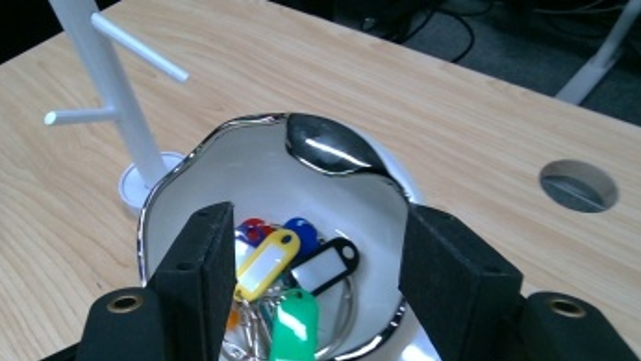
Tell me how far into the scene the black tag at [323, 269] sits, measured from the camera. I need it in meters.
It's 0.212 m away.

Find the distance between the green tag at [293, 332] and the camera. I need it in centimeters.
Around 18.9 cm.

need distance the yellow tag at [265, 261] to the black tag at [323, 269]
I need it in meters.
0.031 m

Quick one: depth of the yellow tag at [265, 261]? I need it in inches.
It's 8.4 in away.

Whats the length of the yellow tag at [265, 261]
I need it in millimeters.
I'd put the yellow tag at [265, 261] at 45 mm.

